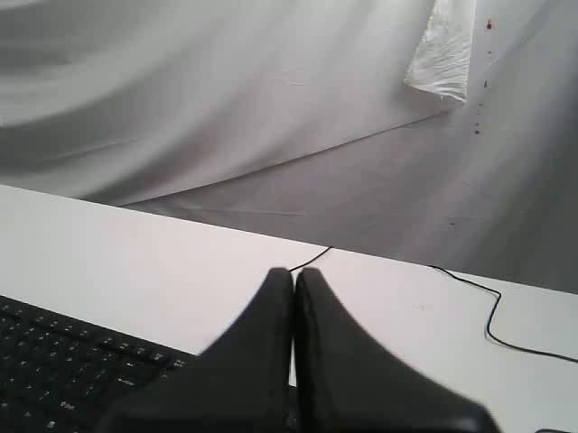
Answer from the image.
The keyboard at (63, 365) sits 39.7 cm from the camera.
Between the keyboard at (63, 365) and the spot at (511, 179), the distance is 94.8 cm.
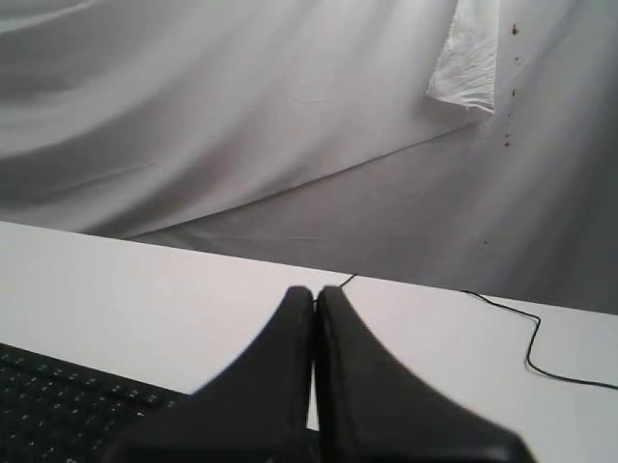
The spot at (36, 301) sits 61.4 cm from the camera.
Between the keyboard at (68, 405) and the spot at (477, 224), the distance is 87.6 cm.
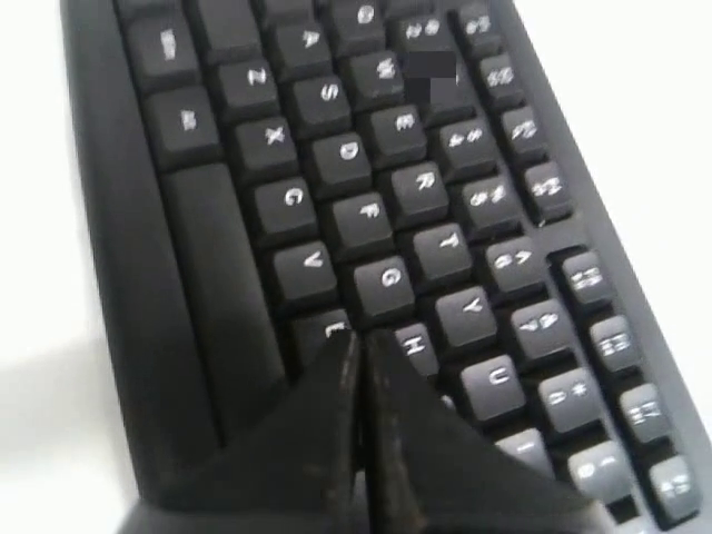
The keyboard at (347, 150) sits 15.5 cm from the camera.
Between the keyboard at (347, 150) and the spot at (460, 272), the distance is 4.6 cm.
